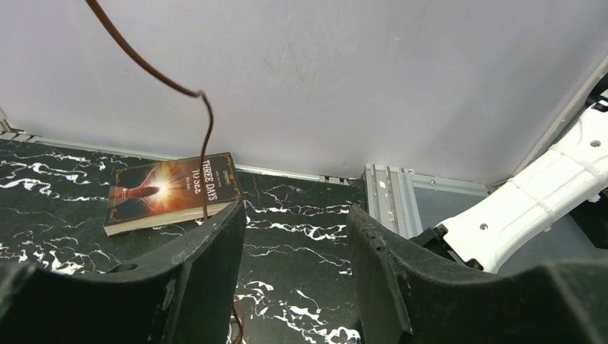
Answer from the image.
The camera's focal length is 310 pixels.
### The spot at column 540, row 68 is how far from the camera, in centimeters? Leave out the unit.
45.9

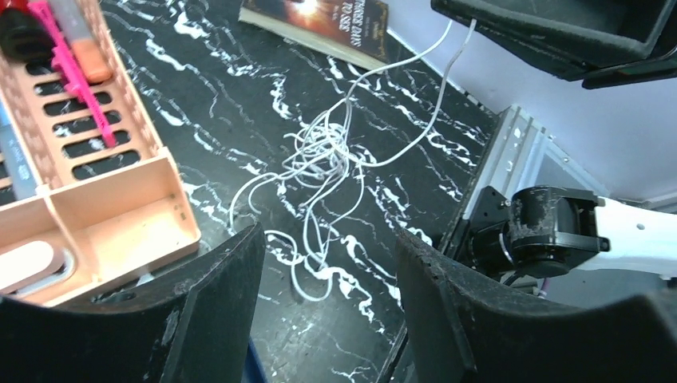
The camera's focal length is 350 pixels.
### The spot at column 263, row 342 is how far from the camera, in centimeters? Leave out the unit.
32.6

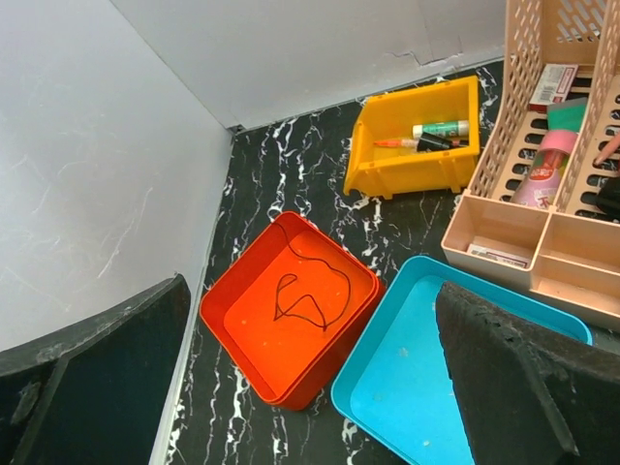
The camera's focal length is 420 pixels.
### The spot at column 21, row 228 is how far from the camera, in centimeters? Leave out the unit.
45.6

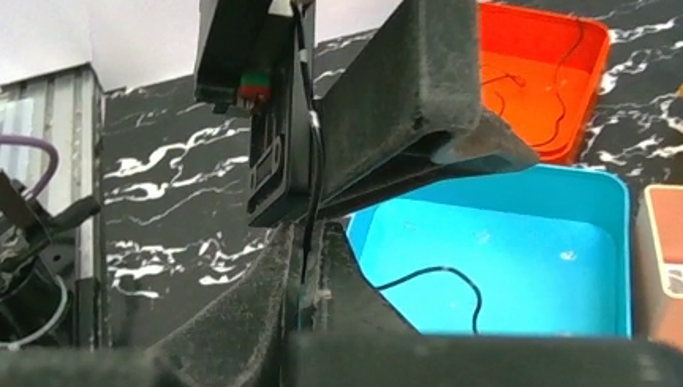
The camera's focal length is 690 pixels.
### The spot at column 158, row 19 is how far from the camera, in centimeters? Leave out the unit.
71.5

